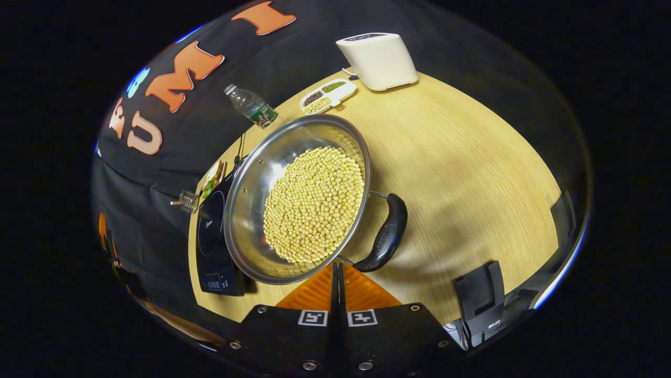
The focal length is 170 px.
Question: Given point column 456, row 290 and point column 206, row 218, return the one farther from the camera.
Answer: Point column 206, row 218, it's more distant.

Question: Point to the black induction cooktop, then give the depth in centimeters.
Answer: column 212, row 246, 29 cm

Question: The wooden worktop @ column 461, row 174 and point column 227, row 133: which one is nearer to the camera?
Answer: the wooden worktop @ column 461, row 174

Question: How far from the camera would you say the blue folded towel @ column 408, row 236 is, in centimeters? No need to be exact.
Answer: No blue folded towel in view, so I can't say.

